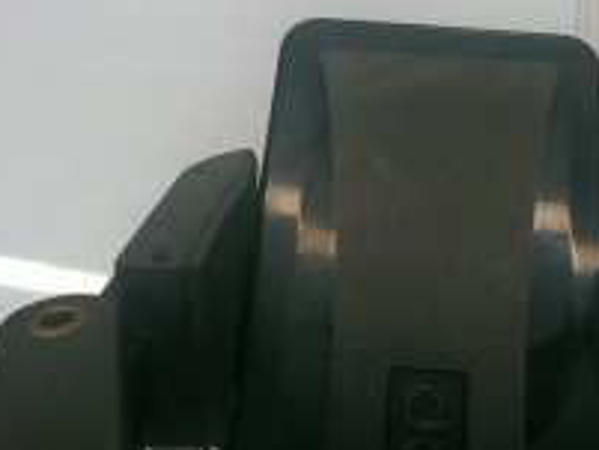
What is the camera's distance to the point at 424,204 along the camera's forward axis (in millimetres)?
84

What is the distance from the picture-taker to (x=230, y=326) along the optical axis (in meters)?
0.081

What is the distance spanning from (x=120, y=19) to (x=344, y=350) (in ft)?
0.532

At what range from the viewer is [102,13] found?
208 mm

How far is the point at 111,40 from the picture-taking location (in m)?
0.203

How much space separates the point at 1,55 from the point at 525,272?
18.4 centimetres

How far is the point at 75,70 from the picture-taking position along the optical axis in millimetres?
200

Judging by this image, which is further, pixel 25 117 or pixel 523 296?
pixel 25 117

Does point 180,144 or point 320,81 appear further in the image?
point 180,144

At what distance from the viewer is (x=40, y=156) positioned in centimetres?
18.9

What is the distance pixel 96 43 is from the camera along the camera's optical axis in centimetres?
20.4

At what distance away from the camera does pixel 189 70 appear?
0.636 ft

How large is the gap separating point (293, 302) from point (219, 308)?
0.010m

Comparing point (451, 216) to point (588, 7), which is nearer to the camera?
point (451, 216)

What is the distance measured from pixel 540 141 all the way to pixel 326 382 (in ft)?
0.142

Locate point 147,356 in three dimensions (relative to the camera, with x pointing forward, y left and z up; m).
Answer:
(0.073, 0.016, -0.014)

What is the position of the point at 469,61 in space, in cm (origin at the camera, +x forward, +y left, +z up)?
(9.2, -2.5, 2.4)

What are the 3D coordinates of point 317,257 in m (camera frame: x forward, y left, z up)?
(0.084, -0.003, -0.004)

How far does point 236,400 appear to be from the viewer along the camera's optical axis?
0.268 feet

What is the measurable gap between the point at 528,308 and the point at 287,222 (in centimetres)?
3.3
